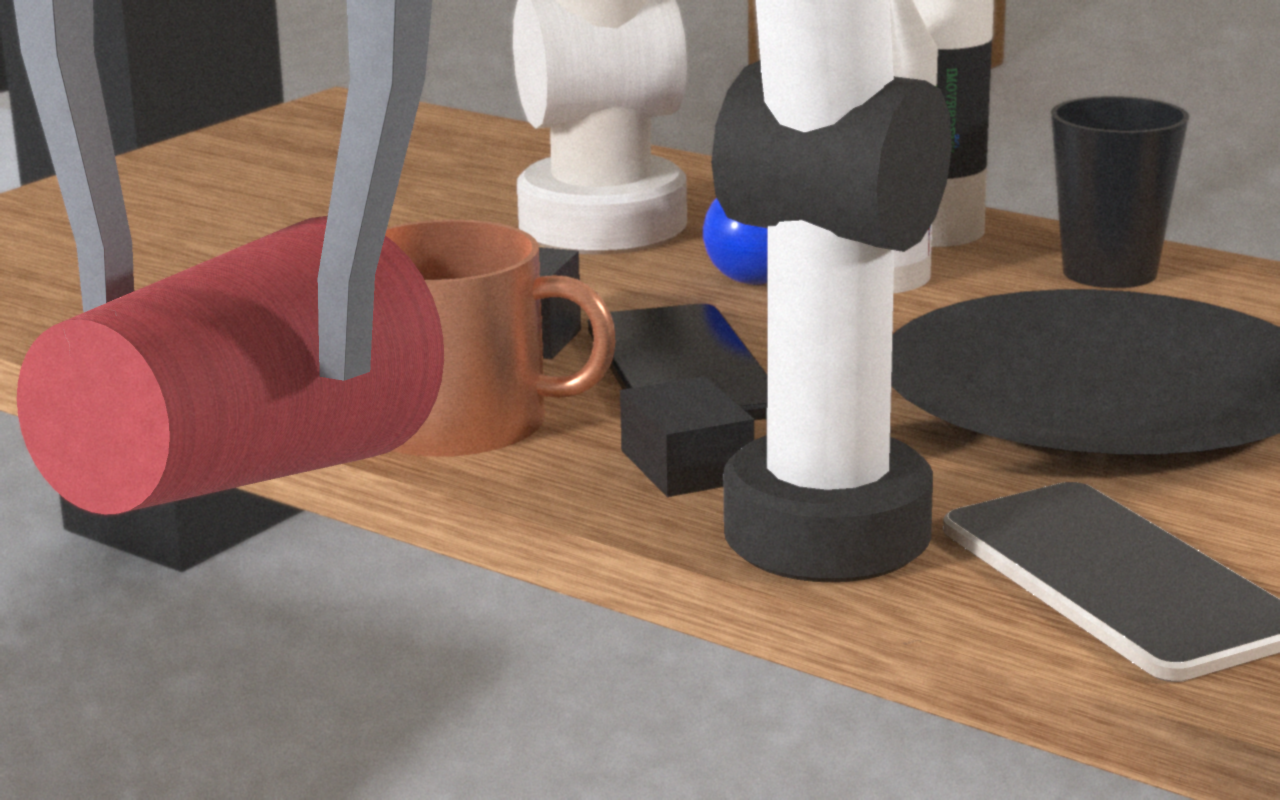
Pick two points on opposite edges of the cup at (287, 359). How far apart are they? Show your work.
True size ≈ 12.0 cm
Opposite edges: (33, 461), (433, 301)
Size in the image = √((433 - 33)² + (461 - 301)²) = 431 px
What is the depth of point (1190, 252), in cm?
130.7
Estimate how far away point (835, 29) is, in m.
0.857
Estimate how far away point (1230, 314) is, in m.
1.171
